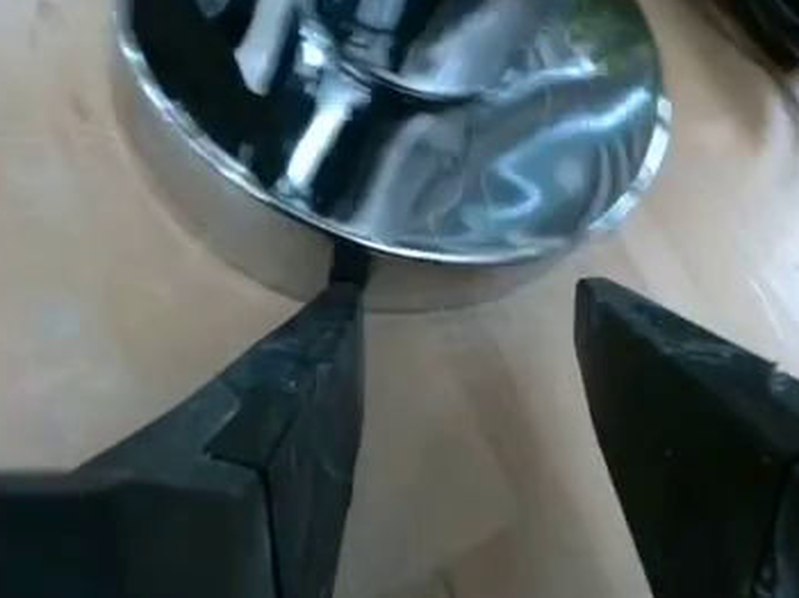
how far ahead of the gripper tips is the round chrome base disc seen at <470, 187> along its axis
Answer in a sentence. Along where the gripper points, the separation between its tips and the round chrome base disc seen at <470, 187> is 0.8 cm.
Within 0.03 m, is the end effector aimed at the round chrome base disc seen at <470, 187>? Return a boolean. True
